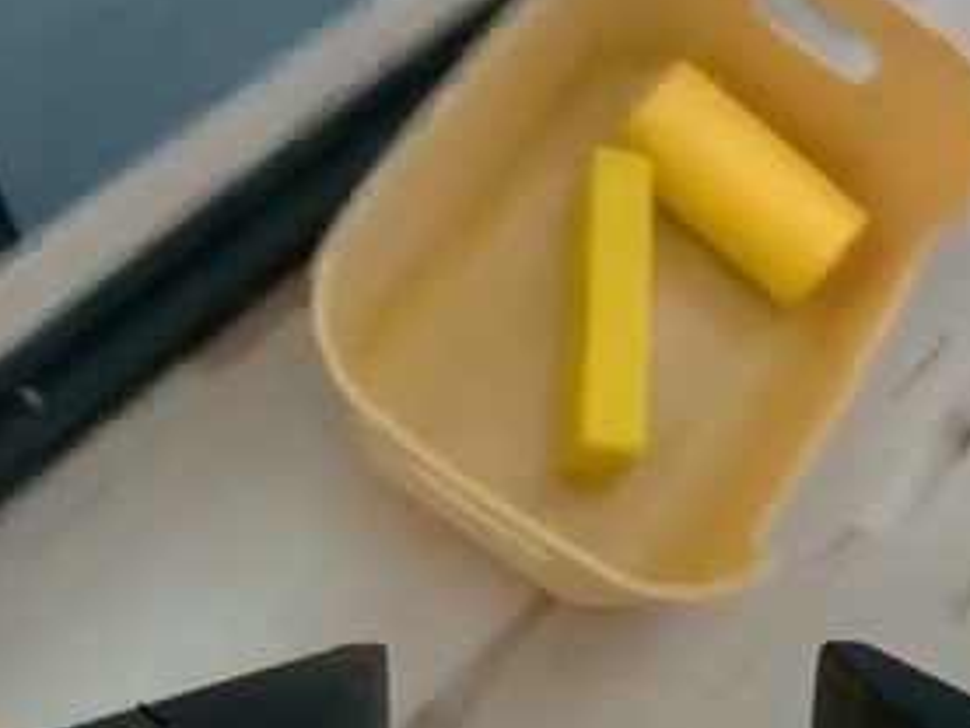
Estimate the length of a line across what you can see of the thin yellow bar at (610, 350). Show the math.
Physical size ~ 7.9 cm
Opposite edges: (604, 482), (620, 153)
Apparent size = sqrt((620 - 604)**2 + (482 - 153)**2) = 329 px
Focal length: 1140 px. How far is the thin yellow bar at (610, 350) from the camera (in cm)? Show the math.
Depth = focal length * physical size / apparent size = 1140 * 7.9 / 329 = 27.4 cm
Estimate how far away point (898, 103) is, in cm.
27.3
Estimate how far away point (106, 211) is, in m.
0.260
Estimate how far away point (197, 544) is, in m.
0.251
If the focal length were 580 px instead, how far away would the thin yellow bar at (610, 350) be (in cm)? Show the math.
Depth = focal length * physical size / apparent size = 580 * 7.9 / 329 = 13.9 cm
